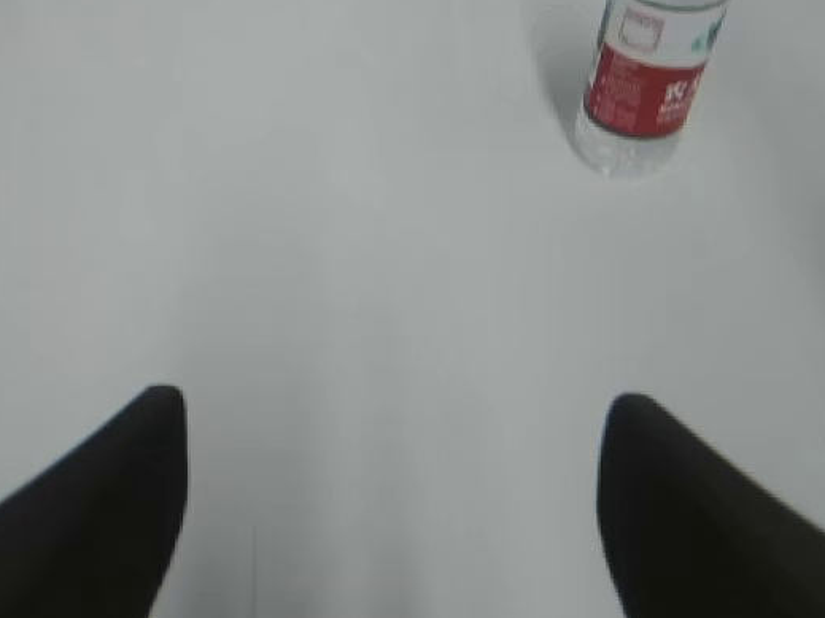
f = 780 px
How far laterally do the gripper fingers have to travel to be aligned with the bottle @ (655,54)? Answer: The lateral shift required before the jaws line up with the bottle @ (655,54) is 13.7 centimeters to the right.
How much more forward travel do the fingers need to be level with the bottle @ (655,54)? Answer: Ignoring sideways offset, the bottle @ (655,54) is ahead of the fingertips along the gripper's pointing direction by 31.7 centimeters.
